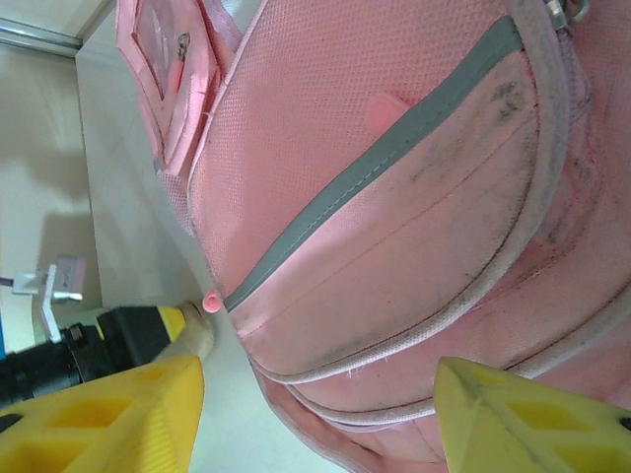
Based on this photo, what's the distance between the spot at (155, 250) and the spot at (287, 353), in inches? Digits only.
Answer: 13.7
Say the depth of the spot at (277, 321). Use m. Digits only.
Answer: 0.198
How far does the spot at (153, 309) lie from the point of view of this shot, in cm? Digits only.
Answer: 35.3
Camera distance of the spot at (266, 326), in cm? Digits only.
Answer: 20.7
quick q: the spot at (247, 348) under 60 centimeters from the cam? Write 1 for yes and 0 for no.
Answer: 1
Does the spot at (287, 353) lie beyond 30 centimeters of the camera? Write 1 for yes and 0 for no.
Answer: 0
